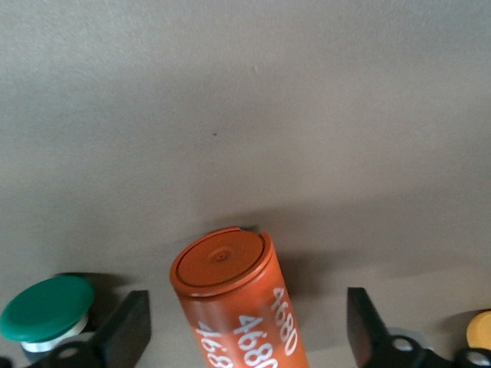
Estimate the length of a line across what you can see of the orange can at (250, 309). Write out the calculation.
Physical span ≈ 4.3 cm
Opposite edges: (191, 327), (289, 298)
Span in pixels = √((289 − 191)² + (327 − 298)²) = 102 px
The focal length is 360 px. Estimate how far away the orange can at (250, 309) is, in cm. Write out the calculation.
Distance = focal length × physical span ÷ span in pixels = 360 × 4.3 ÷ 102 = 15.2 cm
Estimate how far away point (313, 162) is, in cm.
15.8
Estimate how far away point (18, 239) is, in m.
0.18
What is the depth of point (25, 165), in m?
0.16
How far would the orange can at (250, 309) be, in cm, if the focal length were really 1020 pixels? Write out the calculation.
Distance = focal length × physical span ÷ span in pixels = 1020 × 4.3 ÷ 102 = 43.0 cm
